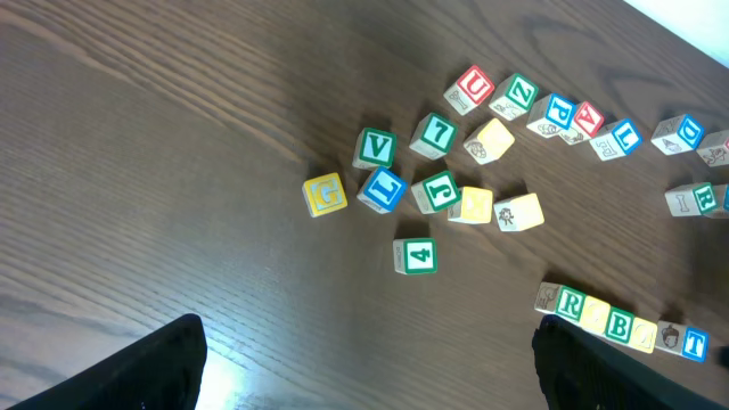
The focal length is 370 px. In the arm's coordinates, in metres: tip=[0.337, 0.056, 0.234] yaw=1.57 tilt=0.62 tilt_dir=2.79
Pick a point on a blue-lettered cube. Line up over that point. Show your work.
Blue-lettered cube: at (383, 189)
Going straight down, the gripper lands at: (299, 274)
Error right in the picture ~ 0.067 m
Error up in the picture ~ 0.074 m
Picture right, in the arm's axes = (cos(yaw), sin(yaw)) = (cos(1.57), sin(1.57)) = (0.001, 1.000)
Picture up, in the arm's axes = (-sin(yaw), cos(yaw)) = (-1.000, 0.001)
Move = error right * picture right + error up * picture up = 0.067 * (0.001, 1.000) + 0.074 * (-1.000, 0.001) = (-0.074, 0.067) m
Target = tip + move = (0.337, 0.056) + (-0.074, 0.067) = (0.263, 0.123) m
Distance to move = sqrt((-0.074)**2 + 0.067**2) = 0.100 m
Lined up before the move (within 0.02 m)? 0.100 >= 0.02, so no
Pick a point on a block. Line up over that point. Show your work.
Block: at (325, 198)
Going straight down, the gripper lands at: (299, 274)
Error right in the picture ~ 0.017 m
Error up in the picture ~ 0.064 m
Picture right, in the arm's axes = (cos(yaw), sin(yaw)) = (cos(1.57), sin(1.57)) = (0.001, 1.000)
Picture up, in the arm's axes = (-sin(yaw), cos(yaw)) = (-1.000, 0.001)
Move = error right * picture right + error up * picture up = 0.017 * (0.001, 1.000) + 0.064 * (-1.000, 0.001) = (-0.064, 0.017) m
Target = tip + move = (0.337, 0.056) + (-0.064, 0.017) = (0.273, 0.073) m
Distance to move = sqrt((-0.064)**2 + 0.017**2) = 0.066 m
Lined up before the move (within 0.02 m)? 0.066 >= 0.02, so no
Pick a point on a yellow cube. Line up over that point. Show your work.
Yellow cube: at (644, 331)
Going straight down, the gripper lands at: (299, 274)
Error right in the picture ~ 0.342 m
Error up in the picture ~ -0.059 m
Picture right, in the arm's axes = (cos(yaw), sin(yaw)) = (cos(1.57), sin(1.57)) = (0.001, 1.000)
Picture up, in the arm's axes = (-sin(yaw), cos(yaw)) = (-1.000, 0.001)
Move = error right * picture right + error up * picture up = 0.342 * (0.001, 1.000) + (-0.059) * (-1.000, 0.001) = (0.059, 0.342) m
Target = tip + move = (0.337, 0.056) + (0.059, 0.342) = (0.396, 0.398) m
Distance to move = sqrt(0.059**2 + 0.342**2) = 0.347 m
Lined up before the move (within 0.02 m)? 0.347 >= 0.02, so no
